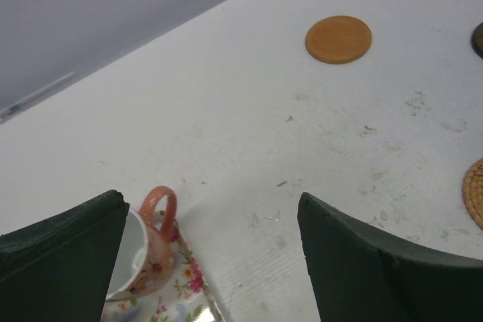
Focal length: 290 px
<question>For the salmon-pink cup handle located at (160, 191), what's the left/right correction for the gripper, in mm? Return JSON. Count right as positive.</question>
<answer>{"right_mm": -53}</answer>
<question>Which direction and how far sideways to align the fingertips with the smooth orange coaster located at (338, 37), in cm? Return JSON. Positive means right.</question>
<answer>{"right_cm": 17.4}</answer>
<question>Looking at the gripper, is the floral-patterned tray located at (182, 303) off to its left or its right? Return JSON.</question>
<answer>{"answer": "left"}</answer>
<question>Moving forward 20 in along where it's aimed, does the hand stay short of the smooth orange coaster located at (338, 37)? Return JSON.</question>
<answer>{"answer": false}</answer>
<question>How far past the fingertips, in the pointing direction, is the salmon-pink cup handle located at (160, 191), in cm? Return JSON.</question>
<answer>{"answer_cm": 7.7}</answer>
